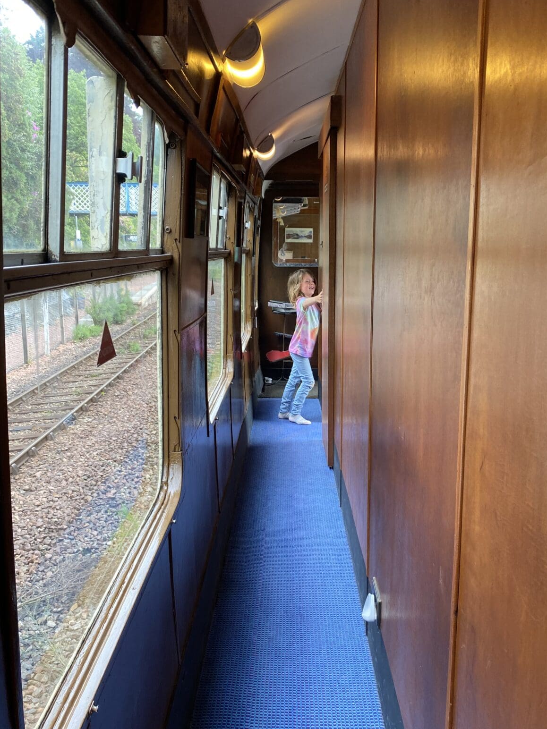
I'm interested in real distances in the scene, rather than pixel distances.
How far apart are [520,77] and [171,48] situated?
1148 mm

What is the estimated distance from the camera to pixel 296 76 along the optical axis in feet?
15.9

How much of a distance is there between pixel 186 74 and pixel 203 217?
89 cm

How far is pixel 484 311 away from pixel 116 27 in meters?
1.16

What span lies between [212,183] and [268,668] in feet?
9.06

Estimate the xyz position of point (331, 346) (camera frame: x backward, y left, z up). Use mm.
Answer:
(-5587, -515, 158)

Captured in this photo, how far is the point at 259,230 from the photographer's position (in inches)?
351

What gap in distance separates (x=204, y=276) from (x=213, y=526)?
1488mm

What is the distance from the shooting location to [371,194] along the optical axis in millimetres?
3002

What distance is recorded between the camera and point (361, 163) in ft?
11.5

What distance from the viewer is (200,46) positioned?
8.90 ft

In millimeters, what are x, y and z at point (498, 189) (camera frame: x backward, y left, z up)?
(-1174, -416, 323)

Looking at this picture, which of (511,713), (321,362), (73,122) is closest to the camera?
(511,713)

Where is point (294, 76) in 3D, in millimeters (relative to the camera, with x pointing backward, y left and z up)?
(-4807, -158, 2146)

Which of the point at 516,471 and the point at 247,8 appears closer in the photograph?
the point at 516,471

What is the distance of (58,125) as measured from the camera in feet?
4.80

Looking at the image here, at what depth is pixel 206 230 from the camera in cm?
335

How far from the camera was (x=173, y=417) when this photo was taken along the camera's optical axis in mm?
2787

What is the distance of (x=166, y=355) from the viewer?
2781 mm

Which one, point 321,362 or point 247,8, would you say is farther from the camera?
point 321,362

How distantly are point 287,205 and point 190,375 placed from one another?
6.76m

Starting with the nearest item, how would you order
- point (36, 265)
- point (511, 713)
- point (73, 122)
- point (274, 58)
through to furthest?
point (511, 713) → point (36, 265) → point (73, 122) → point (274, 58)

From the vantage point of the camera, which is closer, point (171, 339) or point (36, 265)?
point (36, 265)
